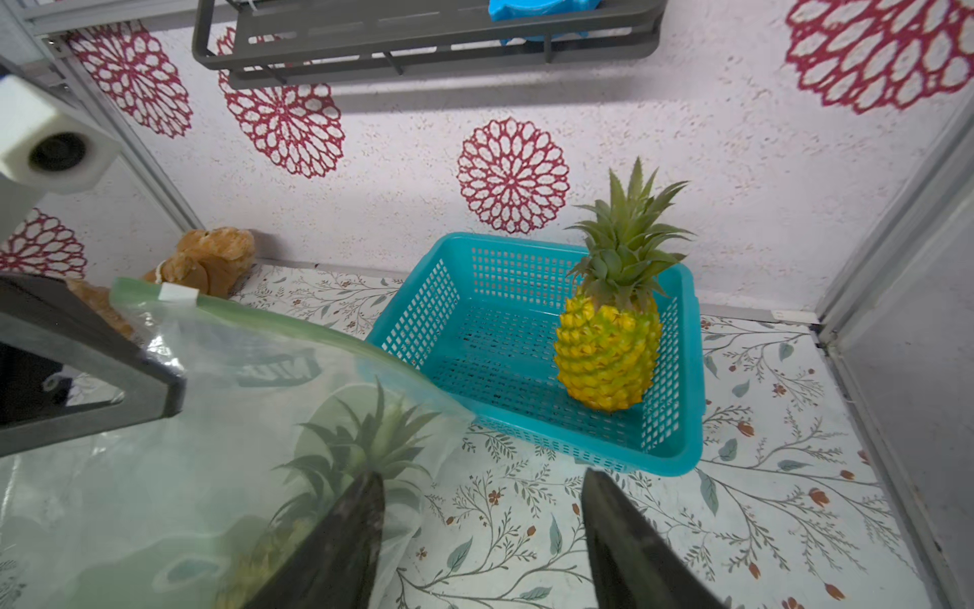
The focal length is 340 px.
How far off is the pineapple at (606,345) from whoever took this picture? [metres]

0.337 m

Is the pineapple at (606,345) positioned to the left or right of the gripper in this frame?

right

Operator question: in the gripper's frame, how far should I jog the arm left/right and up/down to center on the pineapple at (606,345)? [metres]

right 0.120 m / down 0.102 m

